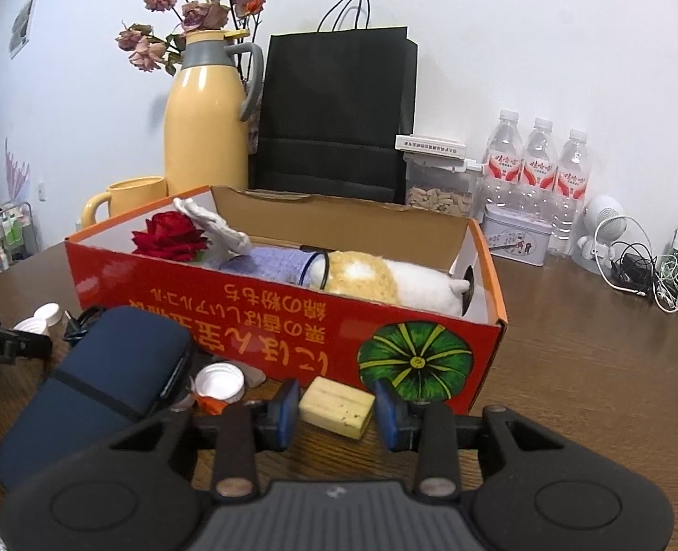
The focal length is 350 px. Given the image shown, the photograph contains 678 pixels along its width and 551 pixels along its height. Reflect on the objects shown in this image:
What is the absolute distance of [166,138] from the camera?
0.469 m

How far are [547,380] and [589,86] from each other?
554 millimetres

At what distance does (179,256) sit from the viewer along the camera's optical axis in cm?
23.8

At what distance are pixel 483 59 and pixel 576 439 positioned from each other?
59.7 cm

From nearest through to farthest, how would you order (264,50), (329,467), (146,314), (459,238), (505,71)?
(329,467) < (146,314) < (459,238) < (505,71) < (264,50)

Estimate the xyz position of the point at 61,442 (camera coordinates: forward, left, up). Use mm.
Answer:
(103, 125, -71)

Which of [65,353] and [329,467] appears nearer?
[329,467]

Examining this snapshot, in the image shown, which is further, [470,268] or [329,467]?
[470,268]

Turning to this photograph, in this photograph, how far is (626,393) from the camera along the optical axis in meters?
0.202

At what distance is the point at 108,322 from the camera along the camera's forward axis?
171 mm

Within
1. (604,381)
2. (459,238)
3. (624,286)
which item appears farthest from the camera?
(624,286)

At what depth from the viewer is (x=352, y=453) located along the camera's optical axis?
0.529 ft

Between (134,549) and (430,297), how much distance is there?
23.1 centimetres

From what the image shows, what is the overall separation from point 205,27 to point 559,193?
2.145 ft

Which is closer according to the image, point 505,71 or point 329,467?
point 329,467

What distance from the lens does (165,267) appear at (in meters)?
0.193

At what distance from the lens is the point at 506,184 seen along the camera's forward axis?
51.3 cm

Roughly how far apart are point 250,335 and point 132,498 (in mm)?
152

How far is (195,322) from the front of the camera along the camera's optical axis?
0.205 metres

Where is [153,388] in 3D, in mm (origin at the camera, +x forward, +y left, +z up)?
(147, 92, -54)

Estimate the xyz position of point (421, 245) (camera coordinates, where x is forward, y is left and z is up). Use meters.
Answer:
(0.378, -0.092, 0.034)

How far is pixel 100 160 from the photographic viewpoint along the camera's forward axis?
0.919 metres

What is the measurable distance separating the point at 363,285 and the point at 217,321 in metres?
0.094
